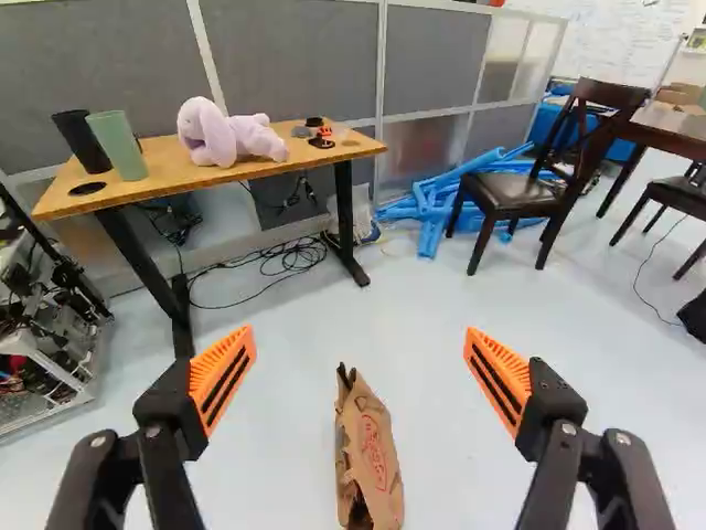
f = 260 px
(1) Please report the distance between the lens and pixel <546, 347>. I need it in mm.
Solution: 1151
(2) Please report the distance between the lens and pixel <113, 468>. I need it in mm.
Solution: 96
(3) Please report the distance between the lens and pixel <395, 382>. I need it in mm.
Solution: 1036
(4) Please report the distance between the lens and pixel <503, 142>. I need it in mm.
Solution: 2343
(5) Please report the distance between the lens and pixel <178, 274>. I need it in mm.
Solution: 1493
